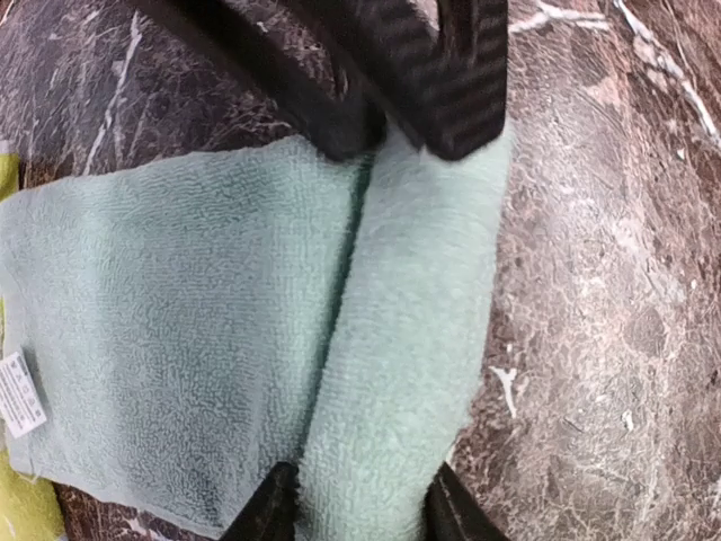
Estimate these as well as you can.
With columns numbered from the right edge, is the column shift that would bring the white tag at (24, 395) to the centre positive or negative?
1) negative 2) positive
1) negative
To get the white tag at (24, 395) out of the picture by the longest sideways route, do I slide it left or right?
1) left 2) right
2) right
